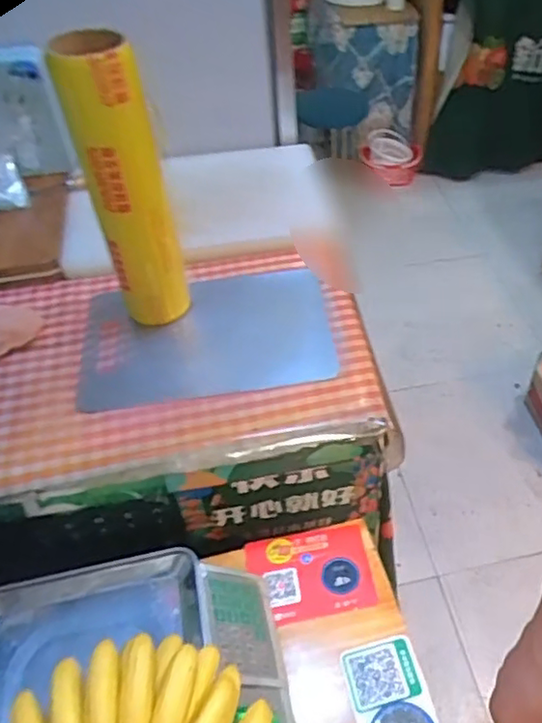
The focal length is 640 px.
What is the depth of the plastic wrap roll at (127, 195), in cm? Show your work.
Opposite edges: (79, 29), (175, 319)
Real size ≈ 39.1 cm
Apparent size = √((175 − 79)² + (319 − 29)²) = 305 px
Distance = focal length × real size ÷ apparent size = 640 × 39.1 ÷ 305 = 82.0 cm
